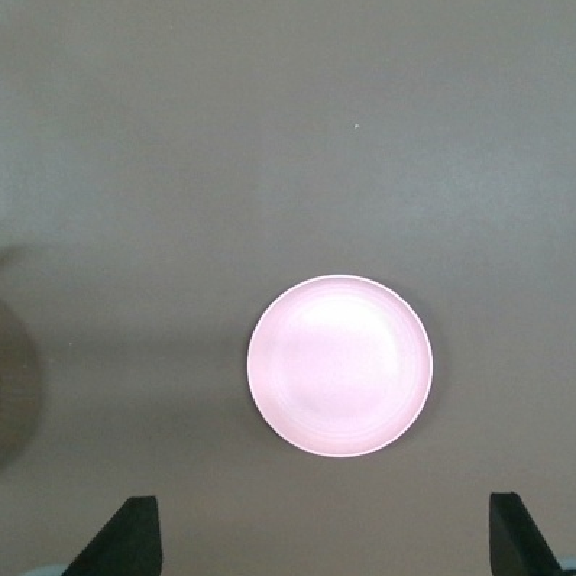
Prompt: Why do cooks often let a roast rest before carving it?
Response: Resting helps the meat hold on to its juices, so less runs out when it is cut.

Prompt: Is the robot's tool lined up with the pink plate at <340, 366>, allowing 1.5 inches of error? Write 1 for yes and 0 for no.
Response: 0

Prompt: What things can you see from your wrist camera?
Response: I can see a round plate on a plain flat surface, two dark gripper fingertips at the bottom, and part of a dark rounded shape at the left edge.

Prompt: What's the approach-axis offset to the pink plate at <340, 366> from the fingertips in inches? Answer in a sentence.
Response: To be level with the pink plate at <340, 366>, the gripper must still advance 17.4 inches.

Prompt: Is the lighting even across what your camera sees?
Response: No, there is a soft glare on the right side of the surface and the middle of the plate looks overexposed.

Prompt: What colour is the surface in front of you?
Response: It is a brownish grey.

